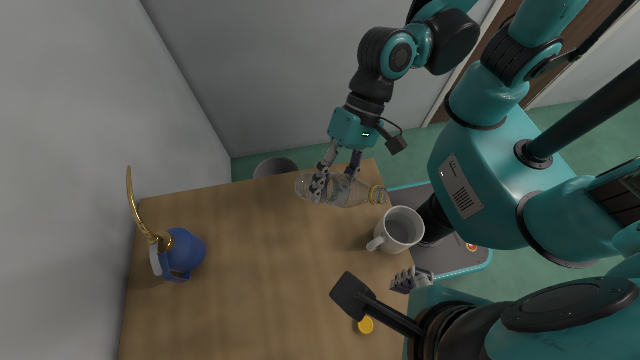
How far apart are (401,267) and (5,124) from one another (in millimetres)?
689

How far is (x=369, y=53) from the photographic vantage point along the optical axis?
338 millimetres

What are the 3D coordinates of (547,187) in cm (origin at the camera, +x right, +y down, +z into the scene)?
(53.5, 1.8, 55.8)

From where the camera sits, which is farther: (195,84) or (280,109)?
(280,109)

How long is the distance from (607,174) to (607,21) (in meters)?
0.286

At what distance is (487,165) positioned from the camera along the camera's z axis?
0.586 m

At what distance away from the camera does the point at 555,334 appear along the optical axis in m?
0.067

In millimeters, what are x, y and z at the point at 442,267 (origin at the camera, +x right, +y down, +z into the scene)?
(540, 386, 1048)

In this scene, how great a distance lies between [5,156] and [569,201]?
88.8 centimetres

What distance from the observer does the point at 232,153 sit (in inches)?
60.45

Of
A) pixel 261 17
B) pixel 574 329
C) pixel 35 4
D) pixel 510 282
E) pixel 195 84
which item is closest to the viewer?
pixel 574 329

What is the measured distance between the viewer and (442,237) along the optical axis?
1006 millimetres

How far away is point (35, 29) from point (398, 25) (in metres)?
1.103

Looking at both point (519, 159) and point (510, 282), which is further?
point (510, 282)

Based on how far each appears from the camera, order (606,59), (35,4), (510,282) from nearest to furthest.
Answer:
1. (35,4)
2. (510,282)
3. (606,59)

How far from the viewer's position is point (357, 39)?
3.398ft

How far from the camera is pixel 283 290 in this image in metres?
0.485

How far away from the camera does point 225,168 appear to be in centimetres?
141.1

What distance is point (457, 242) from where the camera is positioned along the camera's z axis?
1100mm

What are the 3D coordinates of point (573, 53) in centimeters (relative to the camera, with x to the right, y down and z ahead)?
(52.4, -26.2, 49.2)

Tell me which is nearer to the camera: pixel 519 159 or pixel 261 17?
pixel 519 159

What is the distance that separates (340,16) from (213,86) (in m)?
0.625

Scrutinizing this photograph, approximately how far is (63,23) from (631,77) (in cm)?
101.6
